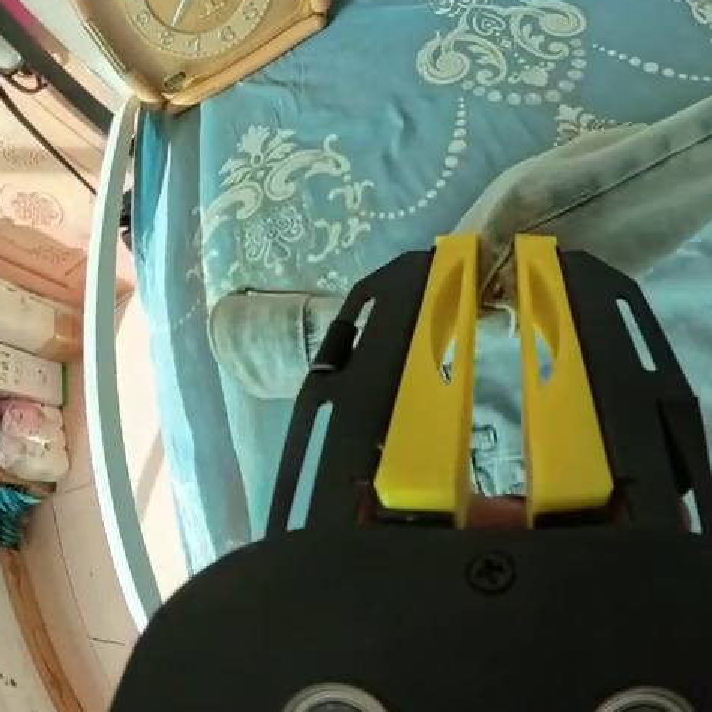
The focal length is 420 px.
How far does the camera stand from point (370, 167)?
1.877 ft

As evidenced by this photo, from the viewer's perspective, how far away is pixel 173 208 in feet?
2.44

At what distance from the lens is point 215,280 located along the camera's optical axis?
25.92 inches

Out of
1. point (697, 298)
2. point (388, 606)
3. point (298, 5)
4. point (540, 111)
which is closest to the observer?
point (388, 606)

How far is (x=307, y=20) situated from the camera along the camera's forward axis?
681 mm

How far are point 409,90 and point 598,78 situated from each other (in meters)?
0.29

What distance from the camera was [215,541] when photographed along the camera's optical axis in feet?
1.88

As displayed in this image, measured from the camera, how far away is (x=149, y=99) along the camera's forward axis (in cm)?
78.1

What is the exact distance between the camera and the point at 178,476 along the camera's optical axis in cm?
62.4

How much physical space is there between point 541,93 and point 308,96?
410mm

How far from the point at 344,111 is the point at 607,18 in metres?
0.47

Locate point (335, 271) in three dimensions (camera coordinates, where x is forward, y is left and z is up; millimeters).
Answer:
(563, 29, 110)

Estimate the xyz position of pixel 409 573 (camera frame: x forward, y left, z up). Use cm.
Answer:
(5.6, -0.6, -3.0)

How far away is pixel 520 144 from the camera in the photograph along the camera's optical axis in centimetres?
47.3

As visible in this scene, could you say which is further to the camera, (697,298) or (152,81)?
(152,81)

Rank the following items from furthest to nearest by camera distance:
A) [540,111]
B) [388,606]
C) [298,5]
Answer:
[298,5]
[540,111]
[388,606]

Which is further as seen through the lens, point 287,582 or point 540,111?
point 540,111

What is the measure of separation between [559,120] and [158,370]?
712mm

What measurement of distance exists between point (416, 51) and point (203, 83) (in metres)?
0.48

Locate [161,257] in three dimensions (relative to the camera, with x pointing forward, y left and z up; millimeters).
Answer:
(724, 353, 153)

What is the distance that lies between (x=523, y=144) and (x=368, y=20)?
454mm

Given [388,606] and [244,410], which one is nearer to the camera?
[388,606]

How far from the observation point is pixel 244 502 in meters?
0.56
